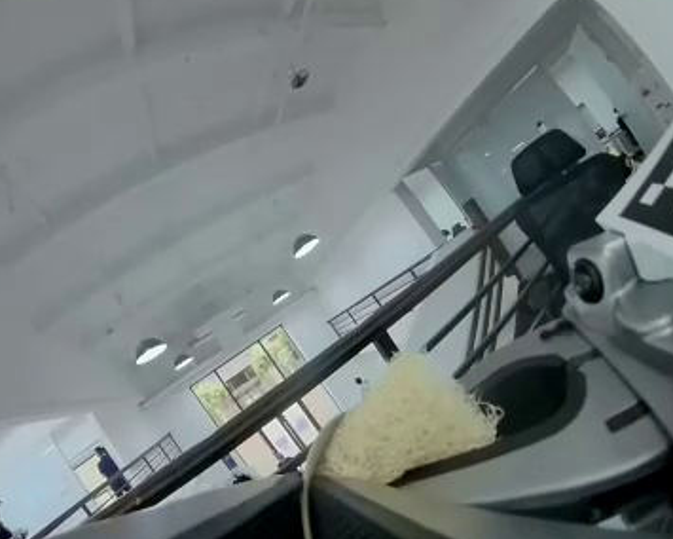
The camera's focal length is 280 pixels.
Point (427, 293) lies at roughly 121.0 cm from the camera.
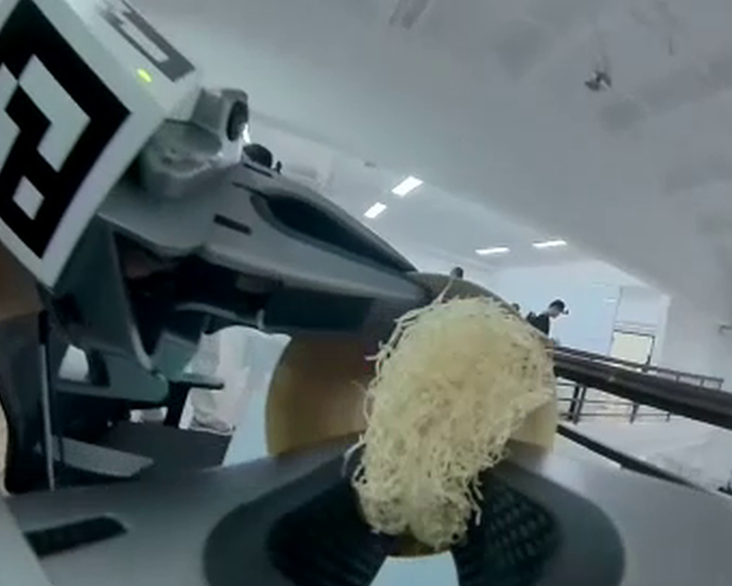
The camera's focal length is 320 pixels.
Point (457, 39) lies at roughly 262.0 cm from the camera.
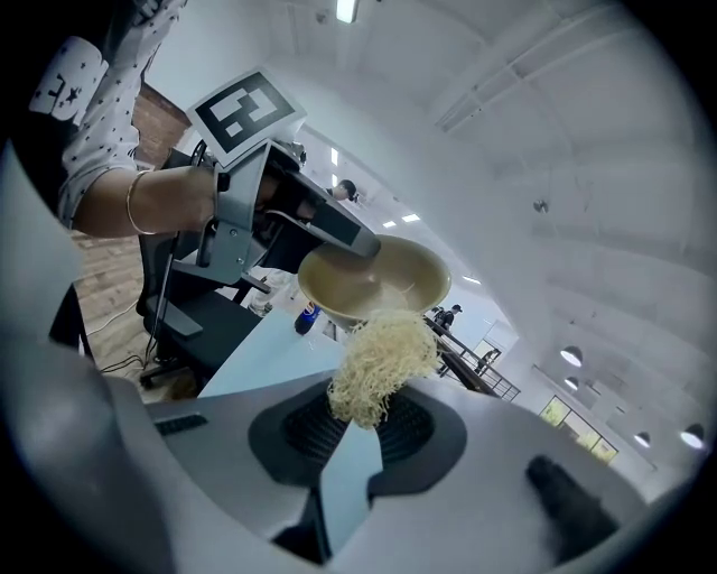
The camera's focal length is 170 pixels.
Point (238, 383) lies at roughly 31.4 cm from the camera.
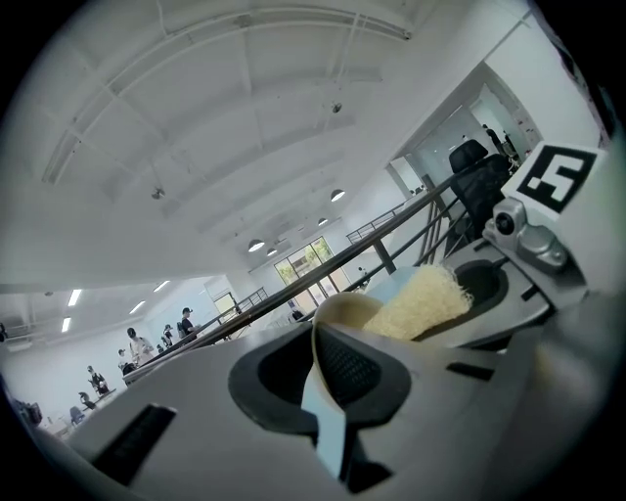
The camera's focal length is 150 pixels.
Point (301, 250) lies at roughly 735.3 cm from the camera.
